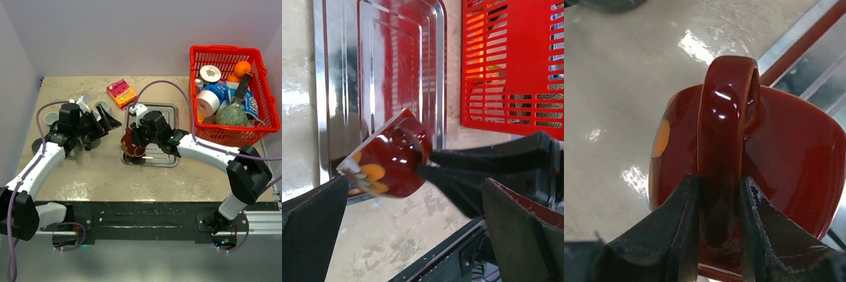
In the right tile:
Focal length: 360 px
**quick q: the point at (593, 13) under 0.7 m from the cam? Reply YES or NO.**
YES.

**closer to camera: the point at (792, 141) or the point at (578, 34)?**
point at (792, 141)

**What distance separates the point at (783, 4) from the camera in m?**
0.274

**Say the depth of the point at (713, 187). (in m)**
0.137

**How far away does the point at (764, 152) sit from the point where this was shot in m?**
0.154

